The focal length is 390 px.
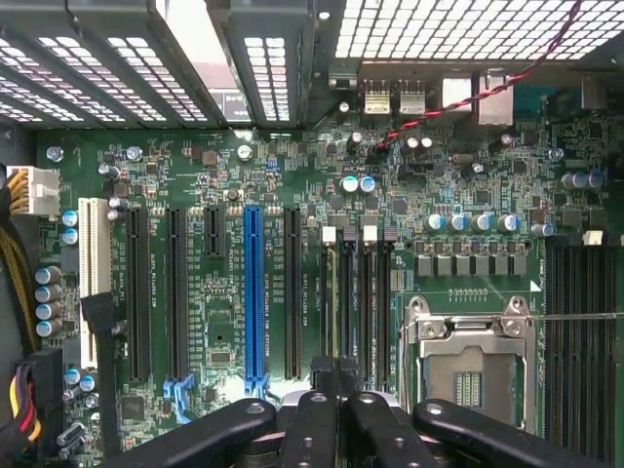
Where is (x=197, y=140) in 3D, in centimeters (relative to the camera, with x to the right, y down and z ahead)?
(-6.1, -5.2, 20.5)

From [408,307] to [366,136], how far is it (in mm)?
95

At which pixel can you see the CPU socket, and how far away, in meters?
[468, 366], 0.207 meters

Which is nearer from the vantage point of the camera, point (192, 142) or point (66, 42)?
point (66, 42)

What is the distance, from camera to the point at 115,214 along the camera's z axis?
0.192 meters

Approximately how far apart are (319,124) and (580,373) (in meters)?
0.199

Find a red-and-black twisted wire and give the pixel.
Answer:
(457, 104)

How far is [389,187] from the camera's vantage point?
0.208 meters

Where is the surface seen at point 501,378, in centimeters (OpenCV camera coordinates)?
(10.4, 7.7, 20.8)

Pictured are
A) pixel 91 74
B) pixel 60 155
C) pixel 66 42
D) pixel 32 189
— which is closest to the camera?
pixel 66 42

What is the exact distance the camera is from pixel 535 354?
0.694ft

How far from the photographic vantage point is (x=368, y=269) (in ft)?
0.675

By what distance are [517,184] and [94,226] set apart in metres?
0.224

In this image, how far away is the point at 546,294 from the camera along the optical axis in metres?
0.211

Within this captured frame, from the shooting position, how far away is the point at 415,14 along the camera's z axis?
136mm

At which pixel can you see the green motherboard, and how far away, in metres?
(196,175), 0.205 metres

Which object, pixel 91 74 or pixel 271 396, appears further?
pixel 271 396

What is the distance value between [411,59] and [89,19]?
0.128 m

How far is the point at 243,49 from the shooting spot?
0.118 meters

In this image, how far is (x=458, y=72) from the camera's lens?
0.589 feet
